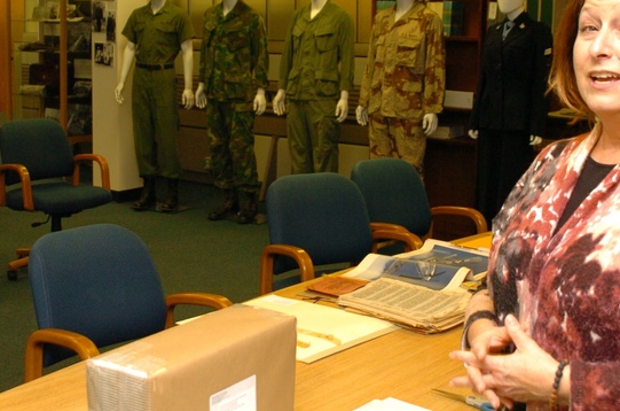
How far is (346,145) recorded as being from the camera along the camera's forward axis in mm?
7268

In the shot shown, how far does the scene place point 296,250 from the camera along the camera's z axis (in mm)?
3292

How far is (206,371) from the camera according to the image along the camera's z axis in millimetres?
1412

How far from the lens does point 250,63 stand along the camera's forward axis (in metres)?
7.06

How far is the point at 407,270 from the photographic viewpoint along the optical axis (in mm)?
2832

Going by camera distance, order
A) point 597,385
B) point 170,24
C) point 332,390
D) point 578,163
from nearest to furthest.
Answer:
point 597,385
point 578,163
point 332,390
point 170,24

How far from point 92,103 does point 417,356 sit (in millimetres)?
6535

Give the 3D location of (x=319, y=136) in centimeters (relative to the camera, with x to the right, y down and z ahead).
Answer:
(7, -51, 667)

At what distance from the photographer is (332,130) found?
6.66 m

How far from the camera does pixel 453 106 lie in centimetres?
622

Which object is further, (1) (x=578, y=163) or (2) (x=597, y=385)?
(1) (x=578, y=163)

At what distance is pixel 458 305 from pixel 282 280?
1.42 metres

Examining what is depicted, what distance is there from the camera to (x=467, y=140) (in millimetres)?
6255

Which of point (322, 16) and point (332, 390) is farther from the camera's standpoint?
point (322, 16)

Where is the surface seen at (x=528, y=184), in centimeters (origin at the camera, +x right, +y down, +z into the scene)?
(36, -4, 153)

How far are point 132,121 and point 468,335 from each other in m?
6.49

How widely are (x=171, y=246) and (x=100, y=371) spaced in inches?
198

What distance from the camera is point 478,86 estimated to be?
5.69 metres

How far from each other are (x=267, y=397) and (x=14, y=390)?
2.23ft

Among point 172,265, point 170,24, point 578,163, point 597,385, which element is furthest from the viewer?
point 170,24

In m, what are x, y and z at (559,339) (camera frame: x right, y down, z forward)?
(0.35, 0.19, 1.31)

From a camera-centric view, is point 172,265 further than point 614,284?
Yes

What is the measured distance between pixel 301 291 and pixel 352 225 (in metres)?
1.02
